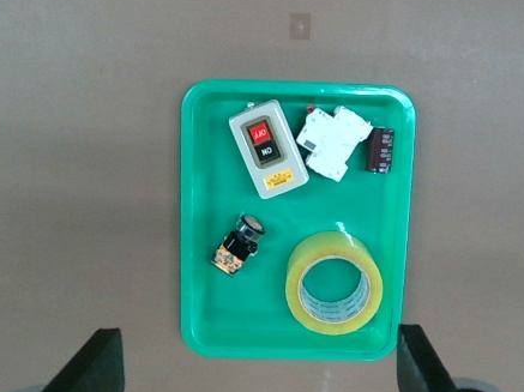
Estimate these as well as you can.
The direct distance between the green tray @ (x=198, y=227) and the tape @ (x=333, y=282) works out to 18.0 cm.
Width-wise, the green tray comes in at 26.7 cm.
